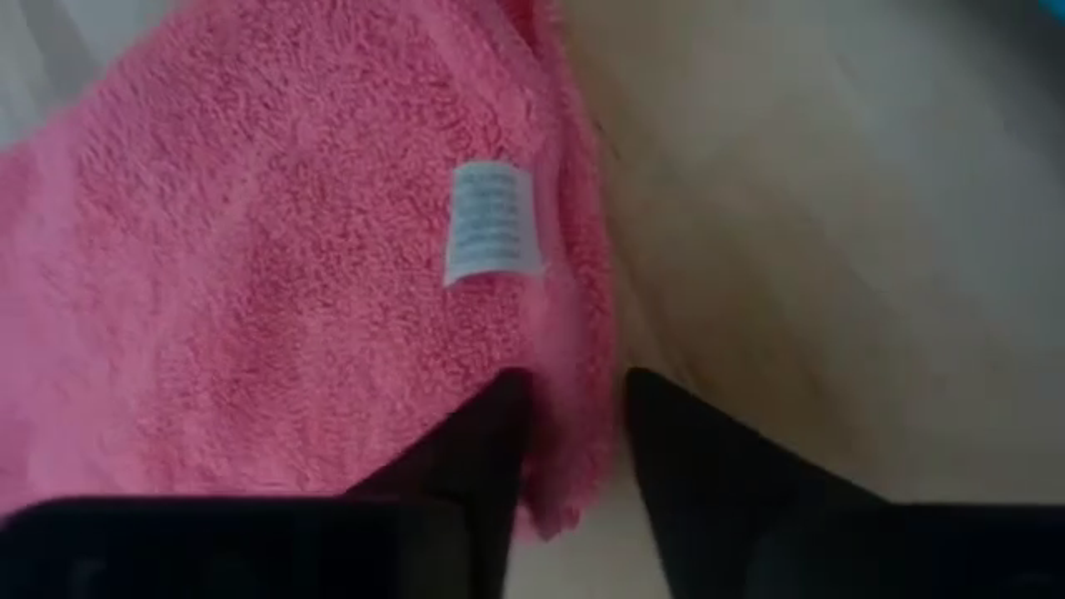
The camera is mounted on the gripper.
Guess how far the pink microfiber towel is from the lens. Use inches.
5.3 inches
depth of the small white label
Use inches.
4.1 inches
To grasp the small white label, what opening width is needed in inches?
0.7 inches
